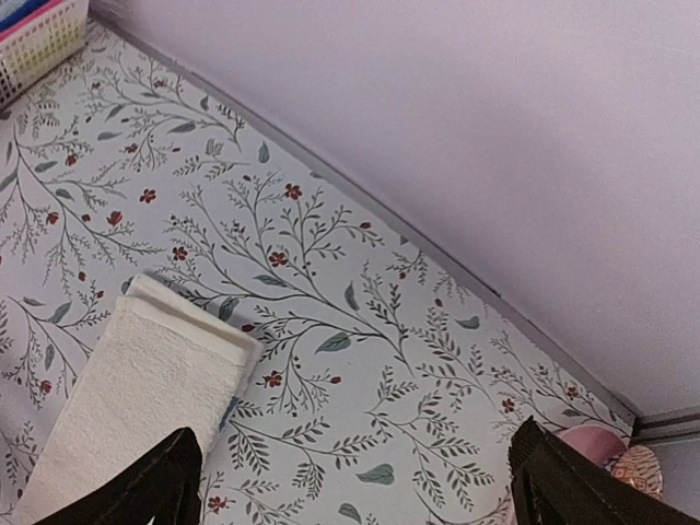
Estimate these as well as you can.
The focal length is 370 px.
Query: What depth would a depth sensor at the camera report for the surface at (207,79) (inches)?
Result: 16.0 inches
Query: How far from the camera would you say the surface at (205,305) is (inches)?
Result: 11.7 inches
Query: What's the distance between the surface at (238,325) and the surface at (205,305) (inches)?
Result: 1.3 inches
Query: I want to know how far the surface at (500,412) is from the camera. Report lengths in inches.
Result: 12.4 inches
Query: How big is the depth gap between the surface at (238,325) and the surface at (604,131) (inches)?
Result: 3.8 inches
